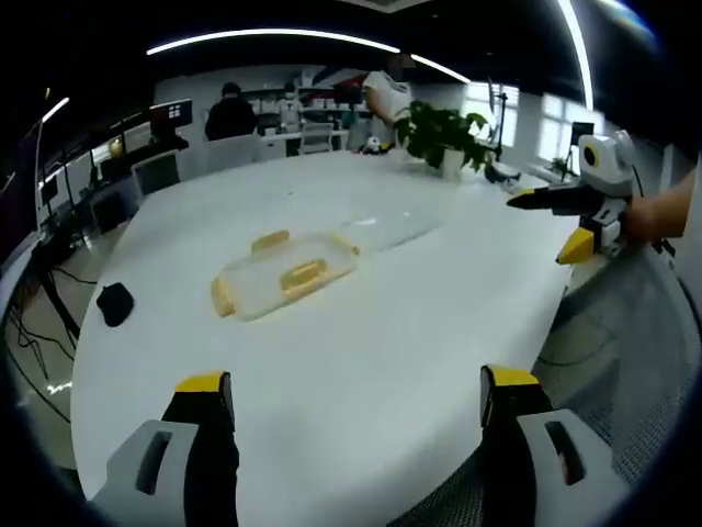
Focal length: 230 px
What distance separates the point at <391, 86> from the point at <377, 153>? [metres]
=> Approximately 0.703 metres.
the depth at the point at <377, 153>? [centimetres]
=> Estimated at 112.0 centimetres.
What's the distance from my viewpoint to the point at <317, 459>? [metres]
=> Close to 0.123 metres.
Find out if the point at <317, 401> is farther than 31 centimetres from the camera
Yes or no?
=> No.
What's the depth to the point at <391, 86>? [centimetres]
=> Close to 127.3 centimetres.
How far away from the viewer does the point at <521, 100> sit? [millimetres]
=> Roughly 3015 millimetres from the viewpoint.
